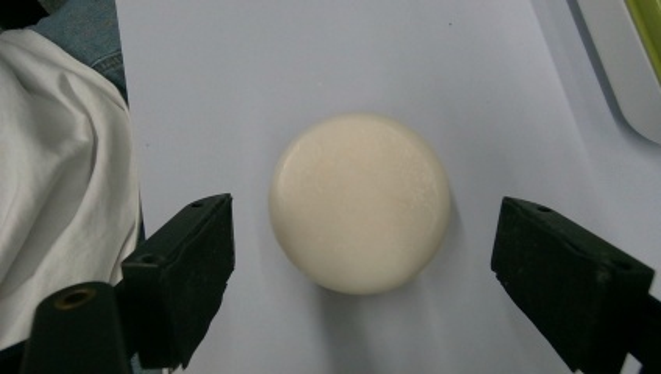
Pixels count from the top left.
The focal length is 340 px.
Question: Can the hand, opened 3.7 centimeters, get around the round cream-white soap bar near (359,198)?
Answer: No.

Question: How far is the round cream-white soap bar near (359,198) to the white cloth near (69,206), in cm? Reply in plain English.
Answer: The white cloth near (69,206) lies at a distance from the round cream-white soap bar near (359,198) of about 22.8 centimeters.

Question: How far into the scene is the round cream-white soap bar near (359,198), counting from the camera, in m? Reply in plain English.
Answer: Along the camera's viewing axis, the round cream-white soap bar near (359,198) is 0.116 meters out.

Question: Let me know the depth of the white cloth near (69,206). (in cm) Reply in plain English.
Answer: The white cloth near (69,206) lies at roughly 23.6 centimeters from the camera.

